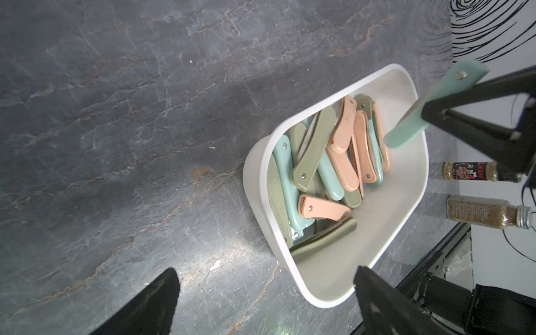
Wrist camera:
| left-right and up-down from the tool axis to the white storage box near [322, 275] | Right by 0.058 metres, down by 0.088 metres |
